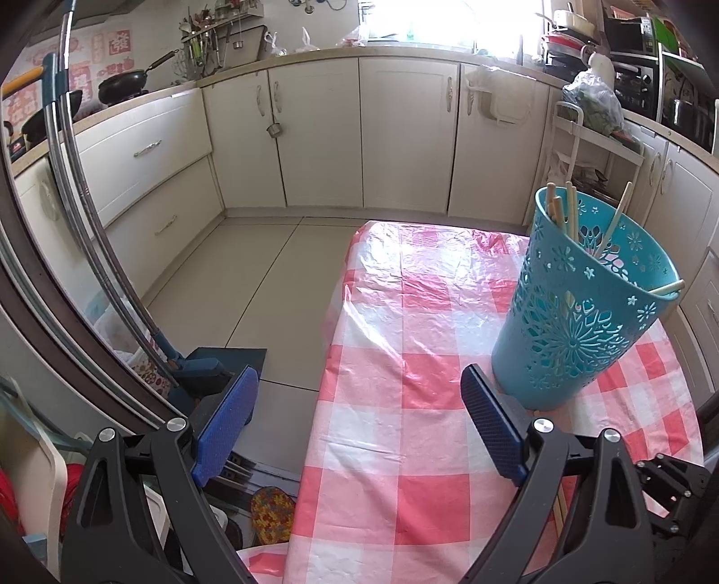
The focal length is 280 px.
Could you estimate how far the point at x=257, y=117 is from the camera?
945 millimeters.
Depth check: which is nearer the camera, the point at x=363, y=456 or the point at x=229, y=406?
The point at x=229, y=406.
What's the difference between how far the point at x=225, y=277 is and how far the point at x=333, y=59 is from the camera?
264 millimeters.
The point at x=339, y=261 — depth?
1063 millimeters.
